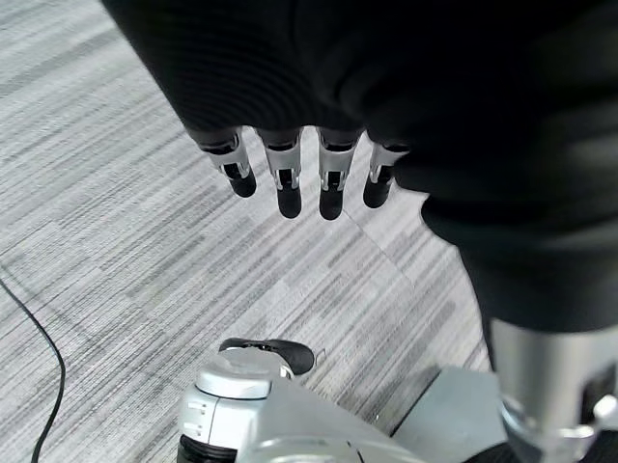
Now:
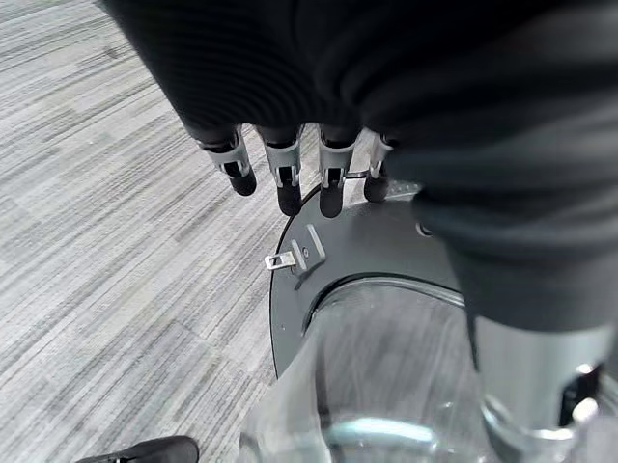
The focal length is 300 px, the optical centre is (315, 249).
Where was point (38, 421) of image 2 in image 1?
[245, 242]
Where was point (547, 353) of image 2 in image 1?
on the gripper
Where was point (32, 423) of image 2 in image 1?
[241, 243]
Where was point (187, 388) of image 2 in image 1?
[340, 247]
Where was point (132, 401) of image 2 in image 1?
[304, 246]
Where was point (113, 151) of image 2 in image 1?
hidden
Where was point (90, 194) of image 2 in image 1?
hidden
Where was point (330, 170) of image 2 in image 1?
on the gripper
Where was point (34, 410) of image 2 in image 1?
[242, 234]
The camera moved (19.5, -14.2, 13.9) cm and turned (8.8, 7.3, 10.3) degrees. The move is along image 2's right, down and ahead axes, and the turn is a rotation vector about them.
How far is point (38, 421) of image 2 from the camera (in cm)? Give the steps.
Match in image 1: (245, 242)
Lens distortion: small
Without the rotation = (245, 242) rotated by (-8.8, -7.3, -10.3) degrees = (206, 306)
Shift in x = 206 - 38 = 168 px
Pixels from centre = 206 - 315 = -109 px
Depth = (focal length × move right - pixels from centre × move ahead) / shift = (300 × 19.5 - (-109) × 13.9) / 168 = (5850 - (-1515.1)) / 168 = 7365.1 / 168 = 43.8 cm
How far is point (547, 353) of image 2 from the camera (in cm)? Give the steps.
Match in image 1: it moves with the camera, so can't triangulate
Depth ≈ 6.5 cm
